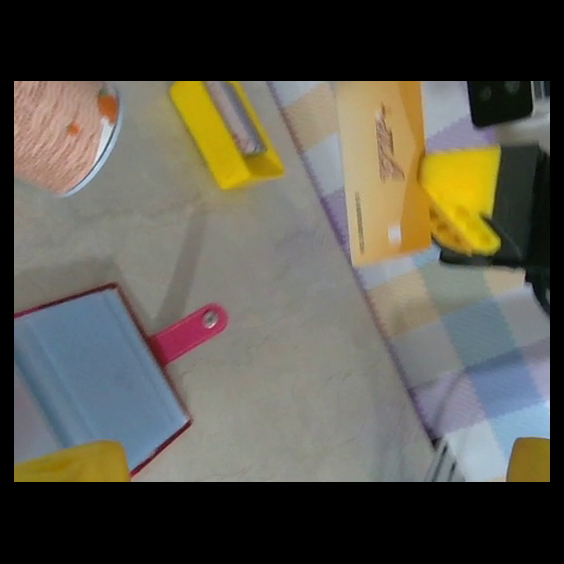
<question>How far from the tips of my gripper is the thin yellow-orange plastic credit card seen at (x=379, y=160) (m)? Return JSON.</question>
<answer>{"value_m": 0.150}</answer>
